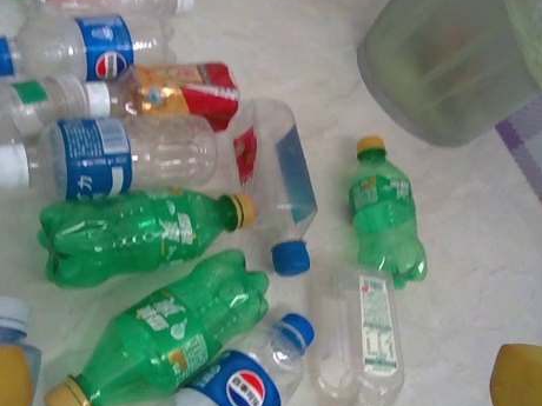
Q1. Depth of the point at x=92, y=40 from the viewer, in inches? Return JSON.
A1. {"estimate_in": 15}

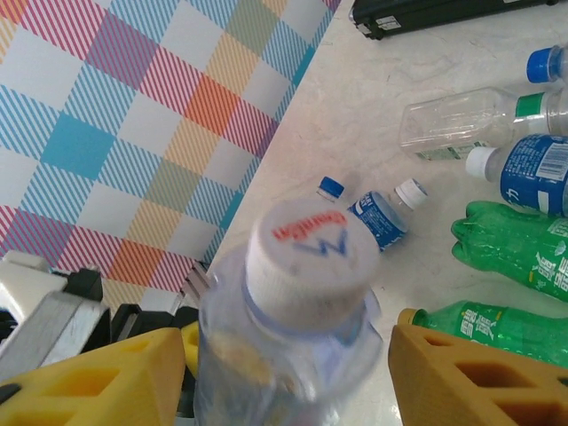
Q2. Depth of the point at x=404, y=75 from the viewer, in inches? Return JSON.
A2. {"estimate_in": 19}

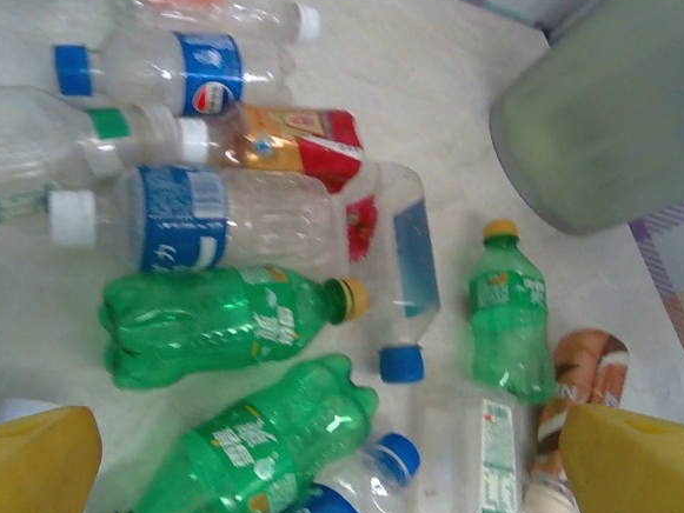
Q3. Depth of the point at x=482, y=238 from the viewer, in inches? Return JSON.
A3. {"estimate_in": 18}

